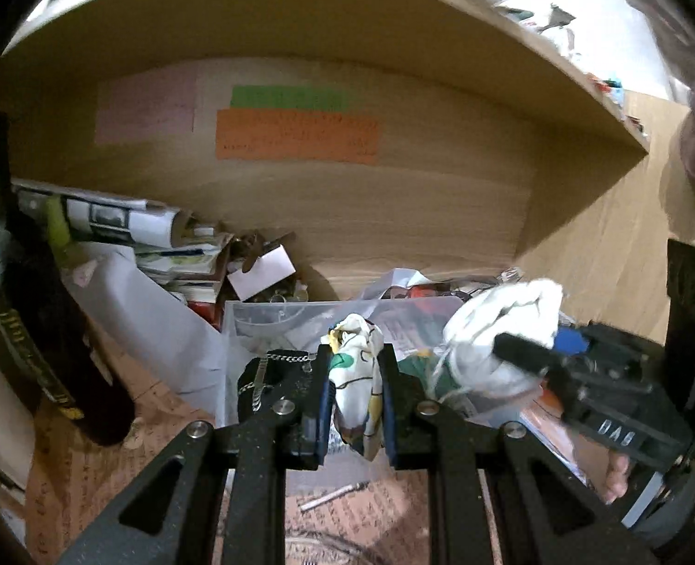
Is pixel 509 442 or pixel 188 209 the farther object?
pixel 188 209

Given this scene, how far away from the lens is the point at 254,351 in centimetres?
29.6

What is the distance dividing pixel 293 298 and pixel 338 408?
9.56 inches

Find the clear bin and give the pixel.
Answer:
(274, 316)

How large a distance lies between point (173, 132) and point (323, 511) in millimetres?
410

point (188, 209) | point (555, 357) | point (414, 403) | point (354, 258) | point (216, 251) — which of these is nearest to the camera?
point (414, 403)

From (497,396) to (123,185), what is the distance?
437 mm

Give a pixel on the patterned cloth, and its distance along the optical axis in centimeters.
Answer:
(357, 376), 10.7 centimeters

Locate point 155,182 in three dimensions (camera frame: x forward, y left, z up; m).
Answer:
(0.281, 0.240, 0.123)

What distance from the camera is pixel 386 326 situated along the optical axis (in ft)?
1.23

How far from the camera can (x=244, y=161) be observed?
0.31m

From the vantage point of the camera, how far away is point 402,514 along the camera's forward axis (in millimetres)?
165

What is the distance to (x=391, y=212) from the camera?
395 millimetres

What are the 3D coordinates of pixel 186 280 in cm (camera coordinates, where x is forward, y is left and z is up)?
(24.4, 15.5, 0.2)

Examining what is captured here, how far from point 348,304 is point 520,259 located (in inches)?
15.84

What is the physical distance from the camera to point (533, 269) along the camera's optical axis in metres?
0.45

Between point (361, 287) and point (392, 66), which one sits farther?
point (361, 287)

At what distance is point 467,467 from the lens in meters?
0.05

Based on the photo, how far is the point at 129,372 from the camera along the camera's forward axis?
0.596ft
